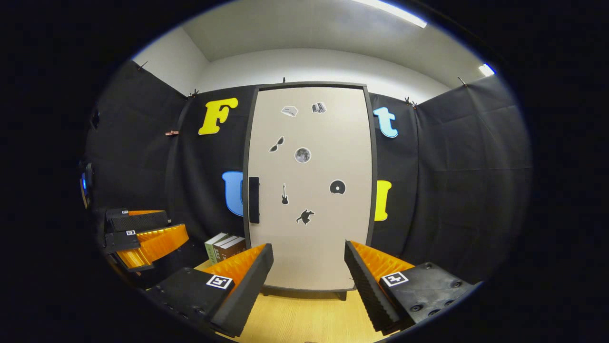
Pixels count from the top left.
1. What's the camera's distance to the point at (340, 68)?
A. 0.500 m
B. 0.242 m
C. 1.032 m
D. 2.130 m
C
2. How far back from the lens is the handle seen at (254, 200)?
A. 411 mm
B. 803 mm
A
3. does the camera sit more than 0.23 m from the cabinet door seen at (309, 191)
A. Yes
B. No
A
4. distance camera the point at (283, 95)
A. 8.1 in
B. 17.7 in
B
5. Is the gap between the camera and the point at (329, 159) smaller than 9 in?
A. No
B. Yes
A
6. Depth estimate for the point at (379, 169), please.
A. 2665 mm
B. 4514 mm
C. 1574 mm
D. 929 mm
D
